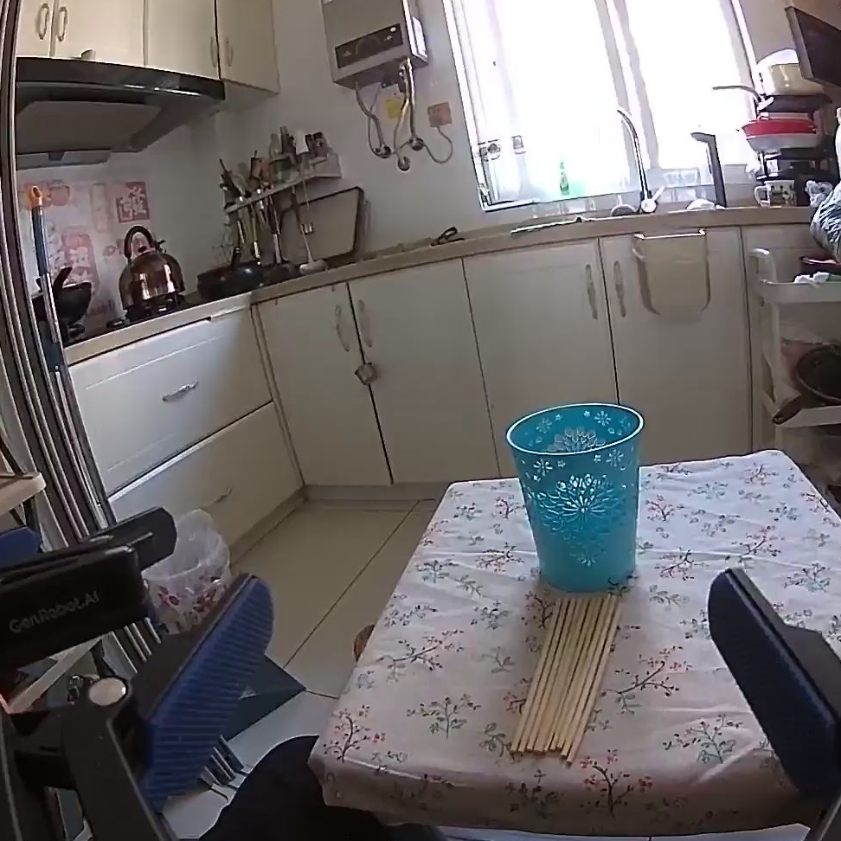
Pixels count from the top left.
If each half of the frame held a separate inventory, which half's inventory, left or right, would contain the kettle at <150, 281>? left
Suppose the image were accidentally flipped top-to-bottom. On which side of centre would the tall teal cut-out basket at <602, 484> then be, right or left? right
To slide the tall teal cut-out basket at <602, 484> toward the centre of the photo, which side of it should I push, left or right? right
